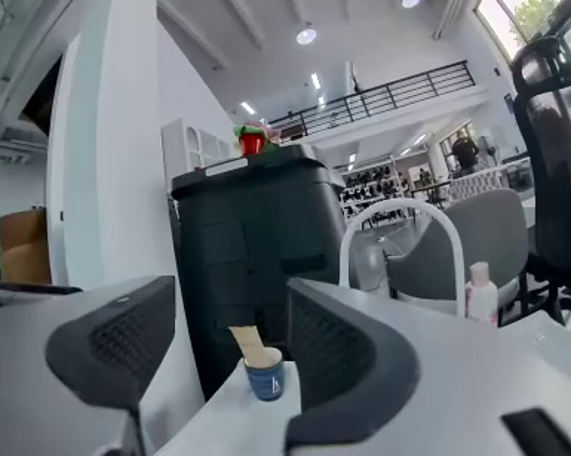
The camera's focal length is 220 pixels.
Report the depth value at the spot at (329, 74). Measure in meters. Round it.
Answer:
5.4 m.
By how much does the camera's distance to the spot at (193, 22) exceed its distance to the spot at (249, 243)? Measure in meters. Round it.
Answer:
2.9 m.
the depth at the spot at (329, 91)? Measure in meters. Round it.
Answer:
5.8 m.
Distance of the spot at (329, 74) relative to the spot at (329, 91)? Measure in meters. Round it.
Answer:
0.5 m.
The spot at (438, 169) is how far from the camera? Measure in meters. Round it.
Answer:
5.6 m.
How far does the spot at (405, 255) lie from the point of view of this shot? Measure in meters. Round it.
Answer:
0.7 m.
